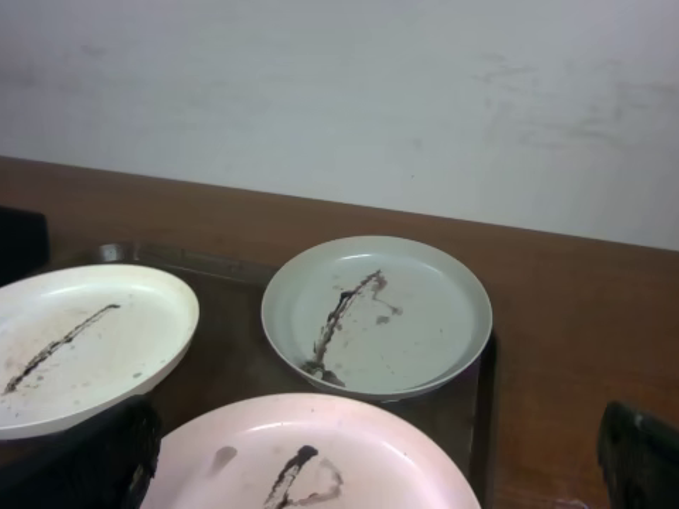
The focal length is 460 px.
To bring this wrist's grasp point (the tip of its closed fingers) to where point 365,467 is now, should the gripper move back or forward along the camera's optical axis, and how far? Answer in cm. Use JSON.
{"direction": "forward", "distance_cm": 17.7}

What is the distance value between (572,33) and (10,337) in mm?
597

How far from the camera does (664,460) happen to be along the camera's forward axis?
6.9 cm

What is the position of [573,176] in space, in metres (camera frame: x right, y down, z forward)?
(0.284, -0.095, 0.533)

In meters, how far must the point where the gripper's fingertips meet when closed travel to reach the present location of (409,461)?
0.195

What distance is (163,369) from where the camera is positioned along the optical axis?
0.329 meters

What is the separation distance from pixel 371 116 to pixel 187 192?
277mm

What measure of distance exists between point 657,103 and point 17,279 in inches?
26.85

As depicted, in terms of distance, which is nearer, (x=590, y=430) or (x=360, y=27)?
(x=590, y=430)

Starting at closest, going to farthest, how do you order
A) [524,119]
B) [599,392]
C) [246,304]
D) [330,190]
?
[599,392] → [246,304] → [524,119] → [330,190]

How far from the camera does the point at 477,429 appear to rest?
0.302 metres

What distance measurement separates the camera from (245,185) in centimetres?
67.5

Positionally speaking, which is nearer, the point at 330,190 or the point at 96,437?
the point at 96,437

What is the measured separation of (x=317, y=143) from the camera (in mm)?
613

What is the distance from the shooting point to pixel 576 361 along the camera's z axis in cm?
36.2

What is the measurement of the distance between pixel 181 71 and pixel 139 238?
244mm

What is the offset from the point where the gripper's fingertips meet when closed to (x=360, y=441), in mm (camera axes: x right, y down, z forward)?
(6, 81, 189)

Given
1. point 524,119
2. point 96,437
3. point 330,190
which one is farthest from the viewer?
point 330,190

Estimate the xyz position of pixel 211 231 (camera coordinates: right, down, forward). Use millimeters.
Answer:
(-149, -28, 554)

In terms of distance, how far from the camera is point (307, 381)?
1.111ft

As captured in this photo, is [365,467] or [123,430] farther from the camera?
[365,467]

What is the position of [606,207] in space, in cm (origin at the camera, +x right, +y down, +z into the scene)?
(32.9, -5.8, 53.8)

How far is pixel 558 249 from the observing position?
53.1 cm

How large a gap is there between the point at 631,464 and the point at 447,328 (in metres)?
0.305

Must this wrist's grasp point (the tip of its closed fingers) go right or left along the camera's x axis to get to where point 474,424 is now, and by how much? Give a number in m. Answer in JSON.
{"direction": "right", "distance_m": 0.084}

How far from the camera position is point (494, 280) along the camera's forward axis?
1.534 ft

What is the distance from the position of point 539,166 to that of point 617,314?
0.676 ft
